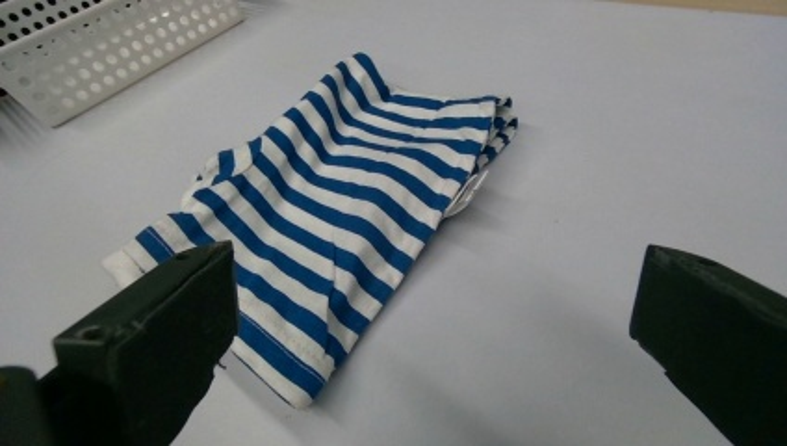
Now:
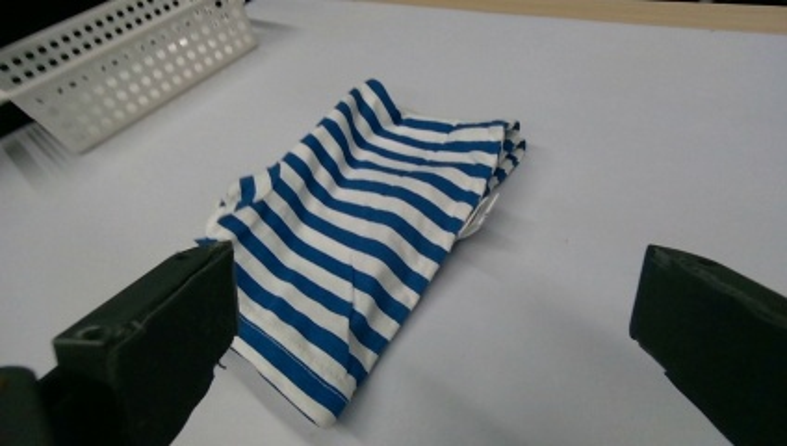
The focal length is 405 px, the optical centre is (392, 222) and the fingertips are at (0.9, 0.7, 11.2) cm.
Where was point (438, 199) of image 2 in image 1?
[425, 176]
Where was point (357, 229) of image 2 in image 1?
[339, 205]
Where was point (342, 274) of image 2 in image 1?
[323, 251]
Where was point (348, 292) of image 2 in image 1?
[328, 270]
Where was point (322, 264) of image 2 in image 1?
[302, 242]
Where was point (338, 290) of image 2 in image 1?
[319, 268]
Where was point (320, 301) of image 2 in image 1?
[298, 279]
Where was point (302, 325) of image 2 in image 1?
[279, 303]
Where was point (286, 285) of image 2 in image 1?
[264, 262]
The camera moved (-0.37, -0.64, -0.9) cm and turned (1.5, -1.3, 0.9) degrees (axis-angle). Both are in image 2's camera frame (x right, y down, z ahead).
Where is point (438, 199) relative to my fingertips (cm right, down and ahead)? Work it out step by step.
In image 1: (425, 176)
Lens distortion: small
Without the rotation = (425, 176) rotated by (-1.5, 1.3, -0.9) degrees = (434, 186)
Shift in y = 186 - 199 = -13 px
Pixels from centre = 186 - 222 = -36 px
Depth = (focal length * move down - pixels from centre * move ahead) / shift = (405 * (-0.64) - (-36) * (-0.9)) / (-13) = (-259.2 - 32.4) / (-13) = -291.6 / (-13) = 22.4 cm
Right of the camera = (x - centre x) * depth / focal length = (438 - 392) * 22.4 / 405 = 2.5 cm
Down from the camera = (y - centre y) * depth / focal length = (199 - 222) * 22.4 / 405 = -1.3 cm
Offset = (right, down, depth) - fingertips = (2.5, -1.3, 22.4) - (0.9, 0.7, 11.2) = (1.6, -2.0, 11.2) cm
If I closed now, would that point be between the fingertips? no
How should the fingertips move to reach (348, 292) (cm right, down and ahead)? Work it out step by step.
In image 1: (328, 270)
Lens distortion: small
Without the rotation = (328, 270) rotated by (-1.5, 1.3, -0.9) degrees = (338, 282)
Shift in x = 338 - 348 = -10 px
Pixels from centre = 338 - 392 = -54 px
Depth = (focal length * move right - pixels from centre * move ahead) / shift = (405 * (-0.37) - (-54) * (-0.9)) / (-10) = (-149.85 - 48.6) / (-10) = -198.45 / (-10) = 19.8 cm
Right of the camera = (x - centre x) * depth / focal length = (348 - 392) * 19.8 / 405 = -2.2 cm
Down from the camera = (y - centre y) * depth / focal length = (292 - 222) * 19.8 / 405 = 3.4 cm
Offset = (right, down, depth) - fingertips = (-2.2, 3.4, 19.8) - (0.9, 0.7, 11.2) = (-3.1, 2.7, 8.6) cm
If I closed now, would that point be between the fingertips? no
